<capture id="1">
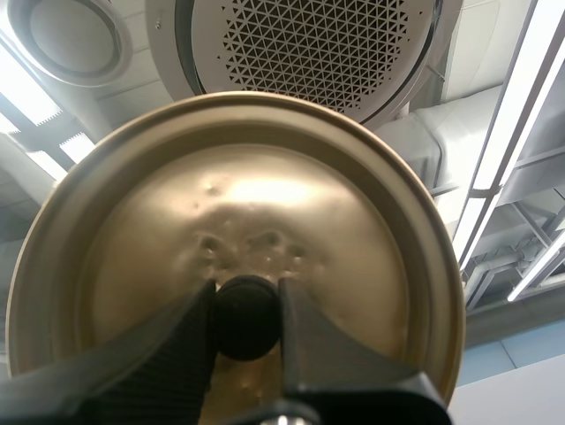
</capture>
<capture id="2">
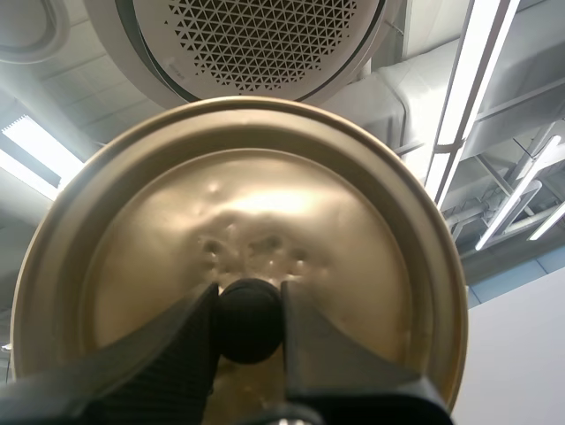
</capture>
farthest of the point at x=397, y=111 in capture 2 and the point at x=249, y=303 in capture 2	The point at x=397, y=111 in capture 2
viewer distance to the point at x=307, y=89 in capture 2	1195 mm
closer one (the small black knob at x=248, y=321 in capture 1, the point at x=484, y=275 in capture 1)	The small black knob at x=248, y=321 in capture 1
